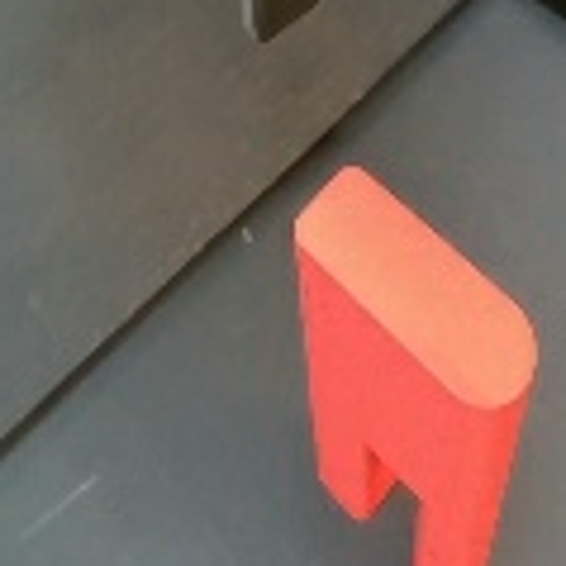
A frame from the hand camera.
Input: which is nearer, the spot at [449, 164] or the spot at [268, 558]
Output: the spot at [268, 558]
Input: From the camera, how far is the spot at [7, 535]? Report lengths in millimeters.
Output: roughly 266 millimeters
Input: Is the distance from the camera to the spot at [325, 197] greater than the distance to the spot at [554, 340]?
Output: no
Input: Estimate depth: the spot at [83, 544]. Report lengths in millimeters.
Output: roughly 261 millimeters
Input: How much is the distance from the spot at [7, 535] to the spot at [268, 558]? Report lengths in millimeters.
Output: roughly 90 millimeters
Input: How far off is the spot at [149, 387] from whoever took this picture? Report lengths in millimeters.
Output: roughly 287 millimeters
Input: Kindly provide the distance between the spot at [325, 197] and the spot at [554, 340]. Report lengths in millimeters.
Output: roughly 134 millimeters
